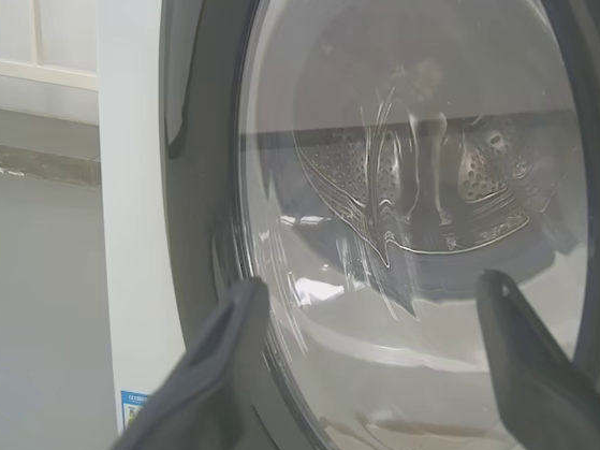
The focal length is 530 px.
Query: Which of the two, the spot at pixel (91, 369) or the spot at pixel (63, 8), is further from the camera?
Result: The spot at pixel (63, 8).
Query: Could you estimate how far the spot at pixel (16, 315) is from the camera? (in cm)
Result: 86.4 cm.
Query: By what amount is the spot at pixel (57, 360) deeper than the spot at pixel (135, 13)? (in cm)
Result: 37.9 cm.
